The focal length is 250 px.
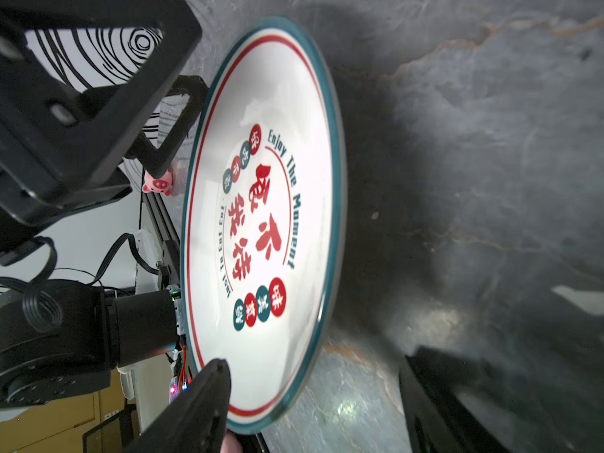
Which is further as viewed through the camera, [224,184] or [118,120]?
[224,184]

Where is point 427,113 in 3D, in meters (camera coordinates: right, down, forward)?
(0.044, -0.037, 0.087)

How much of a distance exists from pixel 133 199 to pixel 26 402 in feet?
1.295

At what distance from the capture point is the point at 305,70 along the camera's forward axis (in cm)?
9.9

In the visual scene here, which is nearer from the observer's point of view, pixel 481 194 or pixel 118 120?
pixel 481 194

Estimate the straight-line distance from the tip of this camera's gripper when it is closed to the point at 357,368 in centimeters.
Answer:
3.2

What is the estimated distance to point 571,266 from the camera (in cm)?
6.1

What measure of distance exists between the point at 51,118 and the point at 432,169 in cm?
13.2

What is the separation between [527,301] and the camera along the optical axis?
6.8 cm

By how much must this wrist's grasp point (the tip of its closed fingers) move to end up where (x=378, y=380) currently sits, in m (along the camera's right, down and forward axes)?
(0.029, 0.011, 0.012)

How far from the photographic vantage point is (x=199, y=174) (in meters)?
0.201

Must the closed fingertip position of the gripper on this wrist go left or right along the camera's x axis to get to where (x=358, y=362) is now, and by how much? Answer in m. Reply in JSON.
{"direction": "right", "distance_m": 0.022}

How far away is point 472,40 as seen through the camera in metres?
0.076

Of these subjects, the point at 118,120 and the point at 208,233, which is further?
the point at 208,233

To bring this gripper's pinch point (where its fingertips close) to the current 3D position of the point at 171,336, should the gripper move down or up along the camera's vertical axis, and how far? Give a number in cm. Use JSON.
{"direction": "down", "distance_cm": 5.6}

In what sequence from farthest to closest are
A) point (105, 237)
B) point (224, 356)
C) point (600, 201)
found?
point (105, 237), point (224, 356), point (600, 201)

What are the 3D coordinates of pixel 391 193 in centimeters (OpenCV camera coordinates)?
(3.6, -1.2, 9.9)

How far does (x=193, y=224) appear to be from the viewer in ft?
0.683

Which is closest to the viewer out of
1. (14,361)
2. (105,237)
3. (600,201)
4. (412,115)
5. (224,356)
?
(600,201)

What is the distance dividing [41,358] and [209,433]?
0.195m

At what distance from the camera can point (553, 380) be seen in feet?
0.210

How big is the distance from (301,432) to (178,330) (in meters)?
0.175

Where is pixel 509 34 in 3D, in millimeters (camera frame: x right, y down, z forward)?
(59, -51, 69)

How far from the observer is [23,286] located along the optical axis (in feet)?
0.690

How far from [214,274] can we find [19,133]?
0.405 ft

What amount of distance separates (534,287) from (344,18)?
12.4cm

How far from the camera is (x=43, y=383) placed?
0.195m
